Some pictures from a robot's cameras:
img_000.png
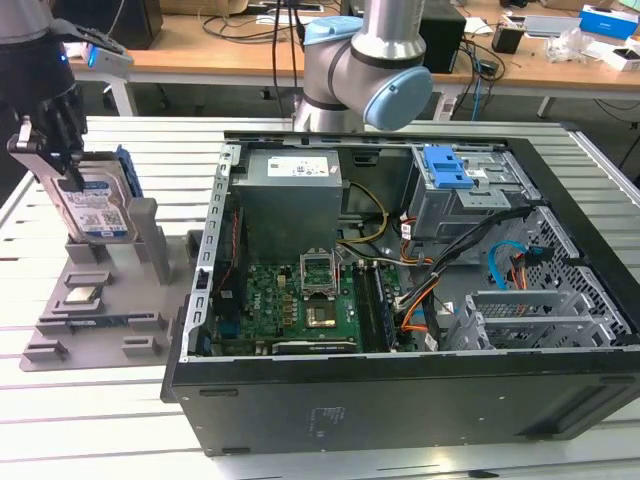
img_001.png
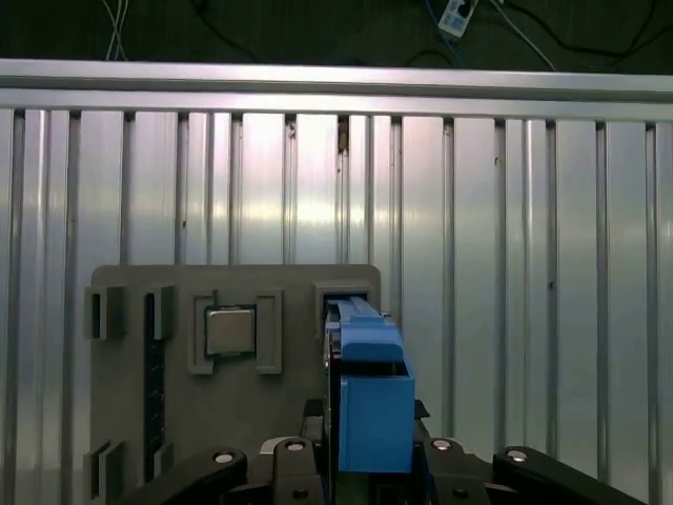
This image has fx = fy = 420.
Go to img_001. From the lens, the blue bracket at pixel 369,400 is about 115 millimeters away.
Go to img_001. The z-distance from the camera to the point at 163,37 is 1175 millimeters.
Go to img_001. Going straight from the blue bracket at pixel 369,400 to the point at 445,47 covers 1301 millimeters.
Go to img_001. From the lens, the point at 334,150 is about 315 millimeters away.
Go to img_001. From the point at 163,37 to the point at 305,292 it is 1186 millimeters.
